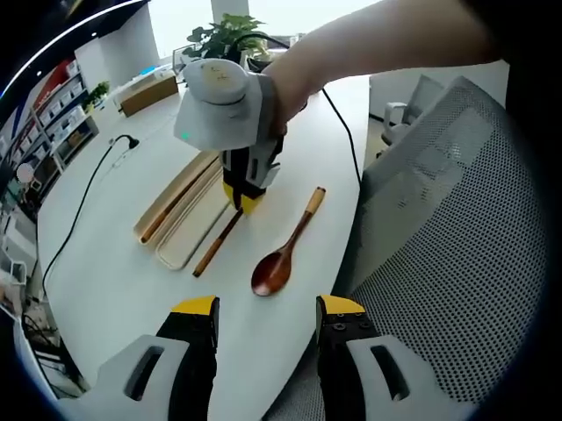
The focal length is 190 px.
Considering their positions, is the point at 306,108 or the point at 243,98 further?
the point at 306,108

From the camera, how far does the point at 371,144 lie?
158.4 cm

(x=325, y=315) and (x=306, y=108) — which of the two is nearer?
(x=325, y=315)

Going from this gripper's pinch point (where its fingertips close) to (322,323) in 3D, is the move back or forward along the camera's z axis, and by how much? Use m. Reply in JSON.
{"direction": "back", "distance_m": 0.043}

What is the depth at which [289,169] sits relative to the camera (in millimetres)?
320

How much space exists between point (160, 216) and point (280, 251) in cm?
20.3

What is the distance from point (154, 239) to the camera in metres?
0.238

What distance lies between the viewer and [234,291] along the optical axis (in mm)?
209

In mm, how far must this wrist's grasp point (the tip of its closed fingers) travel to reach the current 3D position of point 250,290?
100

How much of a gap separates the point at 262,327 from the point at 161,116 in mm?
714

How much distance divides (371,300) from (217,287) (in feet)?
0.595

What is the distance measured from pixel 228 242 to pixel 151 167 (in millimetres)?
284

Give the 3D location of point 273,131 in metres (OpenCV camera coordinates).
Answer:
(-0.003, -0.075, 0.162)

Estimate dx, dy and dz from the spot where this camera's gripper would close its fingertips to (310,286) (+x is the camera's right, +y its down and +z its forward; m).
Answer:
(0.044, 0.040, 0.086)

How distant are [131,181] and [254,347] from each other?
412 mm

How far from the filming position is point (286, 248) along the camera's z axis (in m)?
0.232

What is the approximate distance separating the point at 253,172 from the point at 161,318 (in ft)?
0.744

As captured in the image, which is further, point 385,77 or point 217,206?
point 385,77

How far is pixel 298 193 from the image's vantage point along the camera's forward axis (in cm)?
29.0

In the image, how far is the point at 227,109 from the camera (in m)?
0.106

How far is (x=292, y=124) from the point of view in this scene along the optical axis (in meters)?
0.408

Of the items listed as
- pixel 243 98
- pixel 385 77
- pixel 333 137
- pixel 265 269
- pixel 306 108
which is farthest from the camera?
pixel 385 77

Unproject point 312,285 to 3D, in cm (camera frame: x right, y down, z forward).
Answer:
(4.4, 8.9, 21.1)

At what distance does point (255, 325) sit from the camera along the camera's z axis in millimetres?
185

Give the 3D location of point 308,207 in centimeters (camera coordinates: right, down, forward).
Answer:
(4.7, -0.7, 26.7)

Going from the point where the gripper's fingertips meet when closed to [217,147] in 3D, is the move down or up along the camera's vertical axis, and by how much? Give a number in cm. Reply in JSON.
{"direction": "up", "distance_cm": 9.8}

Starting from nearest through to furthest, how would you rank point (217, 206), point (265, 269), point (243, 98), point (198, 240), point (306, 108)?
point (243, 98)
point (265, 269)
point (198, 240)
point (217, 206)
point (306, 108)
